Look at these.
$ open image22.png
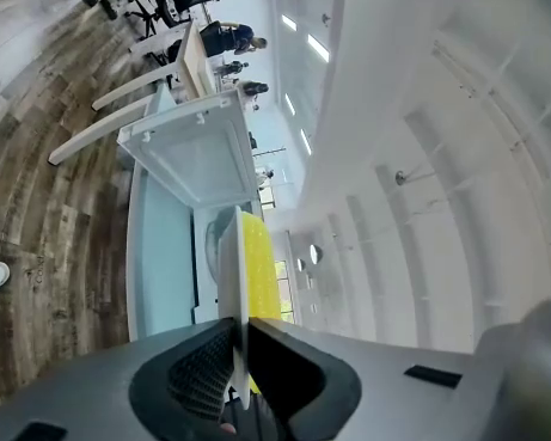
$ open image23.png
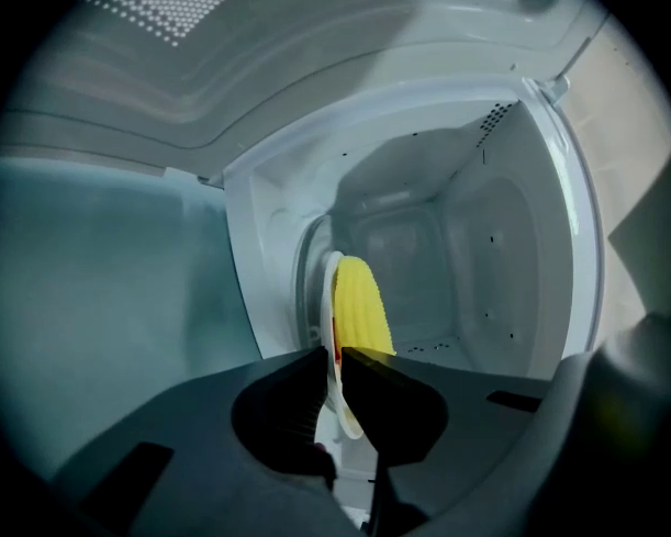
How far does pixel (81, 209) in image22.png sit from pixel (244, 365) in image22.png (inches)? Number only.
48.3
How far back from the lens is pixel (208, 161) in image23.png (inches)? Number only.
2.8
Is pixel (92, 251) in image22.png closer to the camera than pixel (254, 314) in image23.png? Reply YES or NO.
NO
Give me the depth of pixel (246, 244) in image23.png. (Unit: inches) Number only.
3.8
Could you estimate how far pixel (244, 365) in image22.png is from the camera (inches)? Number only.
3.6
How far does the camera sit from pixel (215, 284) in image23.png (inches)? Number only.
4.0
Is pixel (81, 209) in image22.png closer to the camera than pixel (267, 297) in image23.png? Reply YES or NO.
NO
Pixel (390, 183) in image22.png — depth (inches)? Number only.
142.4
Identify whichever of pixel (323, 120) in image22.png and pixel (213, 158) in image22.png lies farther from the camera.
pixel (323, 120) in image22.png
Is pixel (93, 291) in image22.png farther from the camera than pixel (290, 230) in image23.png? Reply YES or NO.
YES
